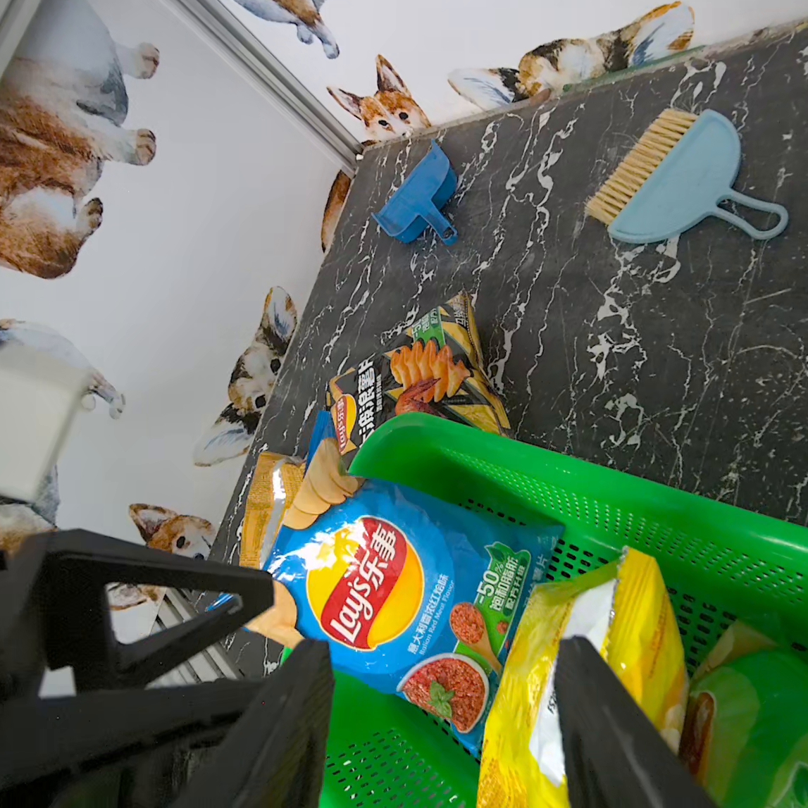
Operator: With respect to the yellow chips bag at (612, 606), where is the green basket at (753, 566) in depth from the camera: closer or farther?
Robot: Farther.
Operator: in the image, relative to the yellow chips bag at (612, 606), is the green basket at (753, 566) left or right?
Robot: Right.
